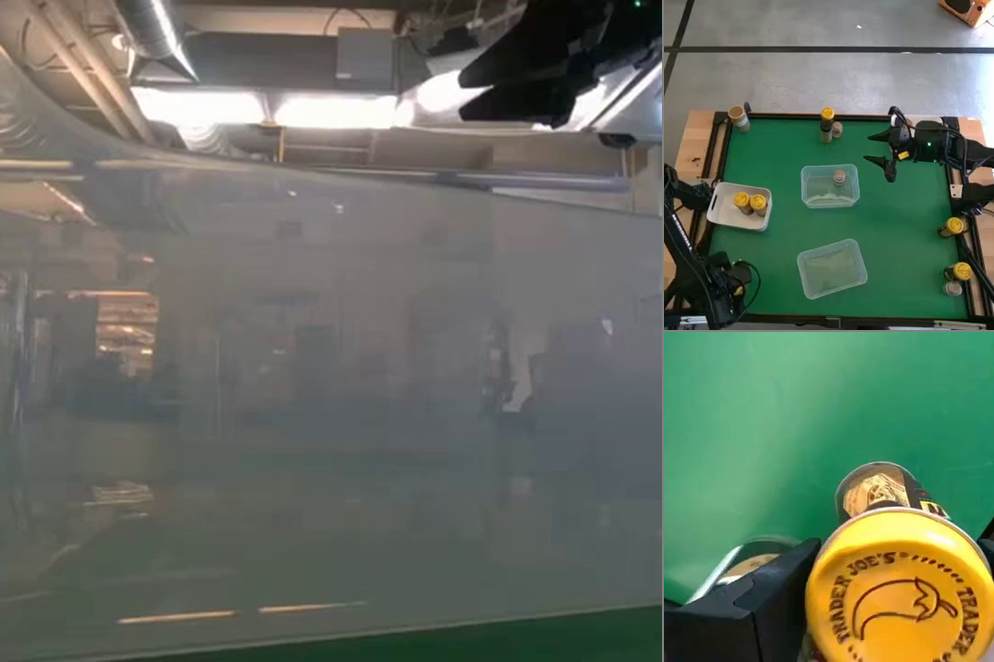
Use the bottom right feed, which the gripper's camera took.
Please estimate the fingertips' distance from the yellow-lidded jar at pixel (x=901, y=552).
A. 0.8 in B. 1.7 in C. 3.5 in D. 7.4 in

B

